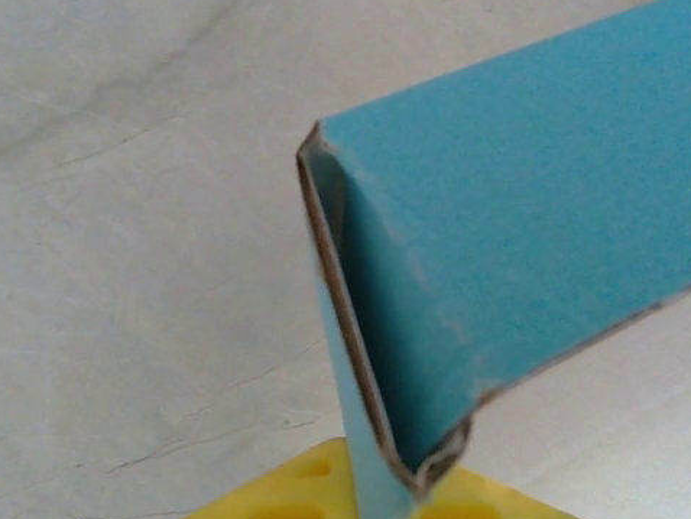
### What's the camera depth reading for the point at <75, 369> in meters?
0.181 m

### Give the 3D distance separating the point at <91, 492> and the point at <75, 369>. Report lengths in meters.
0.039 m

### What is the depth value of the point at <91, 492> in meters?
0.181 m

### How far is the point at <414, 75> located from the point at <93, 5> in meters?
0.113 m

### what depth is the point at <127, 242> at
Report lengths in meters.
0.186 m

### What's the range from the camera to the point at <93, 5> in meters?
0.184 m

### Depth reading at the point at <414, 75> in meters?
0.219 m

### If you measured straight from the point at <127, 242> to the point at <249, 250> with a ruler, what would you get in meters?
0.039 m

